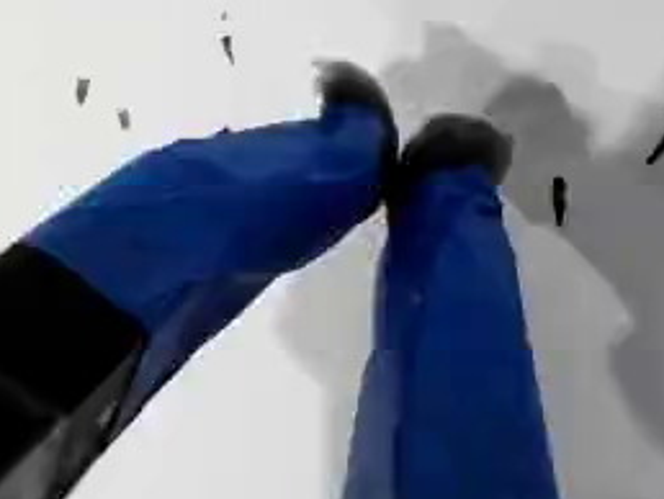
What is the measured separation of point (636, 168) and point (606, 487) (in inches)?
1.96

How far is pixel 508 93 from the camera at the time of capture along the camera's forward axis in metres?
0.182

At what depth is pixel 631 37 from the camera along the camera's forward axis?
17.1 centimetres

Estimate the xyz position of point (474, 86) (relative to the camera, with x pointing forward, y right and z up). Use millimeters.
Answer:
(184, 21, 24)

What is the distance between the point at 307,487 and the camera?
0.720 feet

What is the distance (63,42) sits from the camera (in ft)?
0.730

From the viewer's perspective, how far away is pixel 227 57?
8.10 inches

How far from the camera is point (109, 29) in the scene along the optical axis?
217 millimetres

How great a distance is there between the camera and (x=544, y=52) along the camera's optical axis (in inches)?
7.00

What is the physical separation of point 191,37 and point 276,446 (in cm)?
7.2

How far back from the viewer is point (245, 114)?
206mm

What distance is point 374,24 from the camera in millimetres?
190

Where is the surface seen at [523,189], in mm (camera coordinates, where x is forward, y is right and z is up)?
(184, 28, 9)

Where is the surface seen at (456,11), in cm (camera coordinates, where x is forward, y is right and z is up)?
(18.3, 1.8, 3.5)
